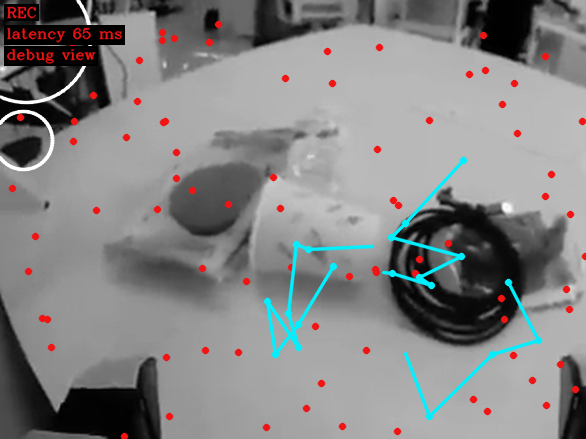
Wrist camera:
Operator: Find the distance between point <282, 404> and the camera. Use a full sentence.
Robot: The picture puts point <282, 404> at a depth of 190 mm.
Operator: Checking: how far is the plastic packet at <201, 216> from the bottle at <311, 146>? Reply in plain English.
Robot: Straight-line distance, the plastic packet at <201, 216> to the bottle at <311, 146>: 115 mm.
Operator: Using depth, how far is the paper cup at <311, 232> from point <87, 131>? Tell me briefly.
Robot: Straight-line distance, the paper cup at <311, 232> to point <87, 131>: 457 mm.
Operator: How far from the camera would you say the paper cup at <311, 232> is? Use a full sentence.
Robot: The paper cup at <311, 232> is at a depth of 225 mm.
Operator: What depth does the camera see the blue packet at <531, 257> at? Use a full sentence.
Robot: The picture puts the blue packet at <531, 257> at a depth of 242 mm.
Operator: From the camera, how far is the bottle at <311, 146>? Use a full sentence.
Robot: The distance between the lens and the bottle at <311, 146> is 313 mm.
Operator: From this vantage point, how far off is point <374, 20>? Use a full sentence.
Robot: The picture puts point <374, 20> at a depth of 3181 mm.
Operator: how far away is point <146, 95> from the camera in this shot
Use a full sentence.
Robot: From the lens, point <146, 95> is about 575 mm away.
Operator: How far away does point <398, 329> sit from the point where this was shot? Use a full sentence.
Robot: The camera is separated from point <398, 329> by 224 mm.
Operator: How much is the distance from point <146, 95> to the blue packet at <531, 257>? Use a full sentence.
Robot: From point <146, 95> to the blue packet at <531, 257> it is 625 mm.
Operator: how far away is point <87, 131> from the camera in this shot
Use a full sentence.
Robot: Looking through the camera, point <87, 131> is about 487 mm away.
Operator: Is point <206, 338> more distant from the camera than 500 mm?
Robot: No.
